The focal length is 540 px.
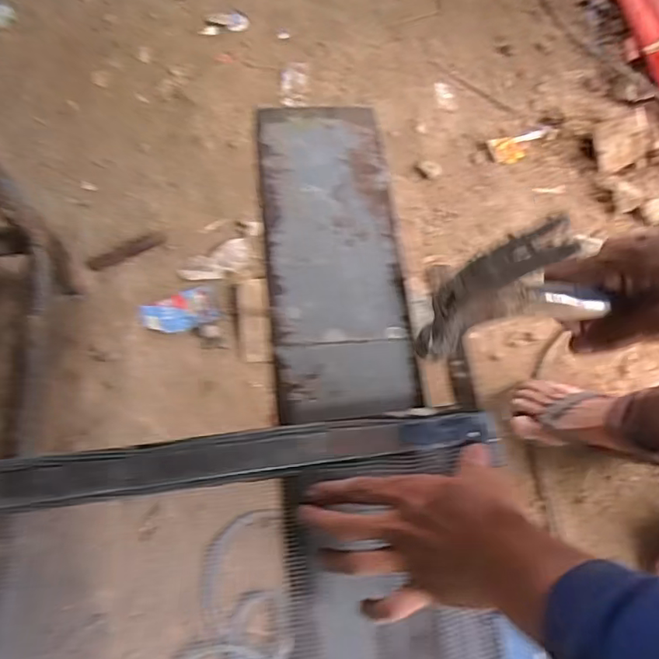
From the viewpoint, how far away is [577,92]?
1.164 meters

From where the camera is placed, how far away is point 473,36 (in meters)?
1.227

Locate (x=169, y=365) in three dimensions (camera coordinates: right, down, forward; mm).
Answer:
(-278, 63, 938)

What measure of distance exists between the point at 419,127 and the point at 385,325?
2.379 feet

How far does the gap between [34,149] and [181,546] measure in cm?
85.5

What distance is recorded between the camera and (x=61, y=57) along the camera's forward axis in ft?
4.025

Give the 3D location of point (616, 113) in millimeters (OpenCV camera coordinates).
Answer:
(597, -448, 1126)

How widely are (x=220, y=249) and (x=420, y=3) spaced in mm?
778

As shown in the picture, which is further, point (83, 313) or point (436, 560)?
point (83, 313)

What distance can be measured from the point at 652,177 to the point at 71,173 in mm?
1165

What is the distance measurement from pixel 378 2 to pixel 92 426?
3.661 feet

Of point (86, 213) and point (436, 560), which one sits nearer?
point (436, 560)

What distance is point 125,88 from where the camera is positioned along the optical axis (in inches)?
46.54

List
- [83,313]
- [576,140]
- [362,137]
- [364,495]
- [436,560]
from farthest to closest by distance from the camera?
1. [576,140]
2. [83,313]
3. [362,137]
4. [364,495]
5. [436,560]

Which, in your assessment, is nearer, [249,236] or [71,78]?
[249,236]

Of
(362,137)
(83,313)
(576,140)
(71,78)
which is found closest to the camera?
(362,137)

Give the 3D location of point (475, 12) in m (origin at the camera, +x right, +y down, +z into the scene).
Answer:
(0.342, -0.739, 1.263)

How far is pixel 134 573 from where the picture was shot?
2.692 feet

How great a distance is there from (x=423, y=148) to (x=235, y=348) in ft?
1.845

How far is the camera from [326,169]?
61.5 cm

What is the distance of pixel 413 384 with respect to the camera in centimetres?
53.1

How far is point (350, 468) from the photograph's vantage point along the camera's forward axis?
476mm

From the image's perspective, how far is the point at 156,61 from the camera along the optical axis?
1211 millimetres
